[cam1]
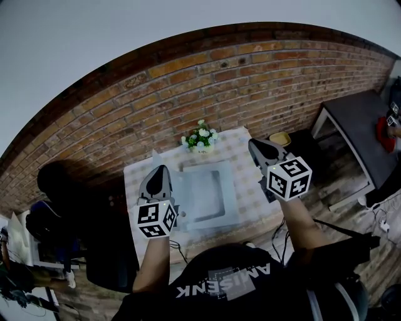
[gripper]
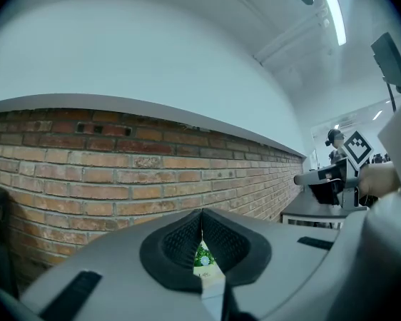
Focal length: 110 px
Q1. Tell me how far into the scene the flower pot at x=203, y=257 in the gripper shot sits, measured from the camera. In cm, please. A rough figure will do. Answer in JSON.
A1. {"result_cm": 33}

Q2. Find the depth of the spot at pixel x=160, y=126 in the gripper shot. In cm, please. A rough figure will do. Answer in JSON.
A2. {"result_cm": 45}

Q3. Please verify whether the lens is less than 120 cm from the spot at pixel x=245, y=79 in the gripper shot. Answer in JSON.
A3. {"result": true}

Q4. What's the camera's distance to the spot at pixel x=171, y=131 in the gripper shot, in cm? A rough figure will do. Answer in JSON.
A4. {"result_cm": 47}

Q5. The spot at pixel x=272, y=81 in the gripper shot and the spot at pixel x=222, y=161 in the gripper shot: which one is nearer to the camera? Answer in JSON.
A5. {"result": "spot at pixel x=222, y=161 in the gripper shot"}

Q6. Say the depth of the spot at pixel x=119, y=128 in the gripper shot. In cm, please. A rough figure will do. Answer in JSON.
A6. {"result_cm": 36}

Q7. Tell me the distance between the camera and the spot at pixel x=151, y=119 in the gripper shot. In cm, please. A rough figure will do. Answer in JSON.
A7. {"result_cm": 43}

